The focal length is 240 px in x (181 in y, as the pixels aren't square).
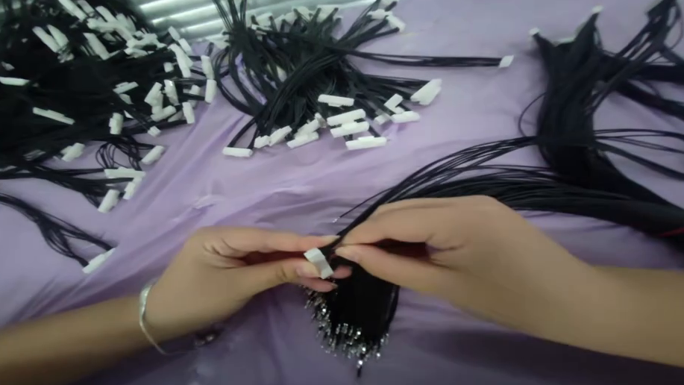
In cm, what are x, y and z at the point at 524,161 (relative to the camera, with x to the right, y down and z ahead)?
(14.7, -3.3, 21.8)

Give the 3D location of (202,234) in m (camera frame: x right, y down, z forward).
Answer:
(-0.081, 0.032, 0.124)

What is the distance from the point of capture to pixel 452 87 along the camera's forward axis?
0.267m

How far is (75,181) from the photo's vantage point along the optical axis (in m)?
0.235

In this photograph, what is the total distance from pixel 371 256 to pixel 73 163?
0.374 meters

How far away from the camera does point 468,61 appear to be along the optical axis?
28.4 centimetres

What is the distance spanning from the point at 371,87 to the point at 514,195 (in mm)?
192

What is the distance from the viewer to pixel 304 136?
234 mm

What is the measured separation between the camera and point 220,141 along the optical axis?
25.0 cm

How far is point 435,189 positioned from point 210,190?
0.195 metres

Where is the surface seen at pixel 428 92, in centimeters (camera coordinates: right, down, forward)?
(8.1, -12.7, 25.0)

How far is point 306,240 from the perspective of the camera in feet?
0.427

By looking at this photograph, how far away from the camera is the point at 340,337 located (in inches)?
5.69

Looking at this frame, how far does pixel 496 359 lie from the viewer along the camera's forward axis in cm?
14.2

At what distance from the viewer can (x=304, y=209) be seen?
20.1 centimetres

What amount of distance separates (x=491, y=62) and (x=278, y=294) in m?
0.360

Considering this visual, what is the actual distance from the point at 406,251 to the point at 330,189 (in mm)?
105
